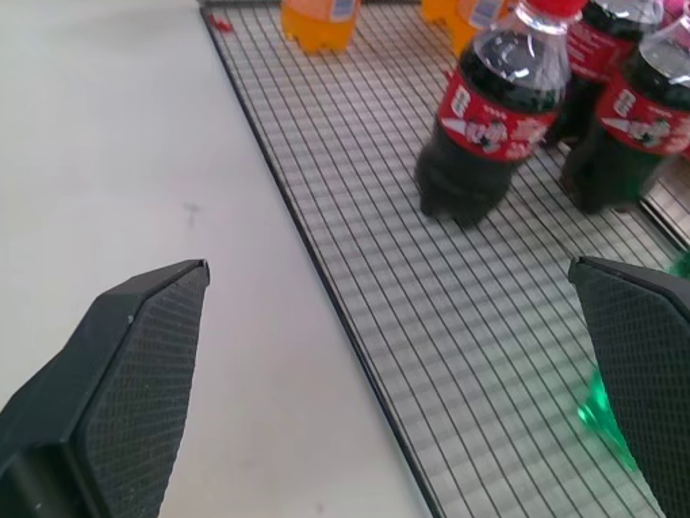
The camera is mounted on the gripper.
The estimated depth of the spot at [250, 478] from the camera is 9.1 inches.
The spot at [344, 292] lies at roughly 11.7 inches from the camera.
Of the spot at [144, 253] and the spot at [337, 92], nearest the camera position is the spot at [144, 253].
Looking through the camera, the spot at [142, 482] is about 2.8 inches away.
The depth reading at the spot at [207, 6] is 17.4 inches.
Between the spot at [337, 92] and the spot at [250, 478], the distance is 11.5 inches.
